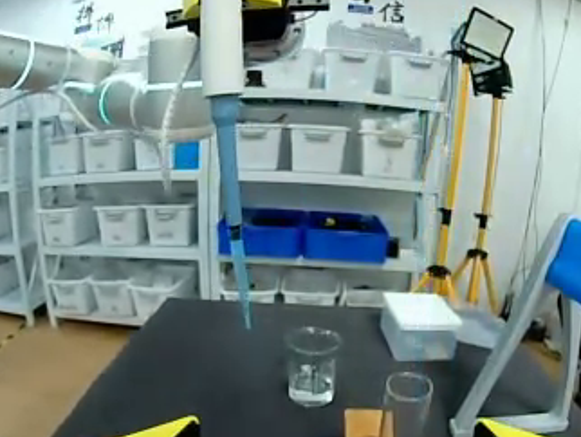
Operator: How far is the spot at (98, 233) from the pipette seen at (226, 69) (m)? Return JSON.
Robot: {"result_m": 2.412}
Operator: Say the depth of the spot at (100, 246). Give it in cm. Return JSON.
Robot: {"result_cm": 204.6}
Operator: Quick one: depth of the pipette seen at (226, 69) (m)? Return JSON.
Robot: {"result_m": 0.204}
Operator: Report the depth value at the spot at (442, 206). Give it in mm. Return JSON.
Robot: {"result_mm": 1780}
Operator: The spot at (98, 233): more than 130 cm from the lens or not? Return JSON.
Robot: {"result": true}
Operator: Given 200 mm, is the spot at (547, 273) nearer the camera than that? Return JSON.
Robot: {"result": false}
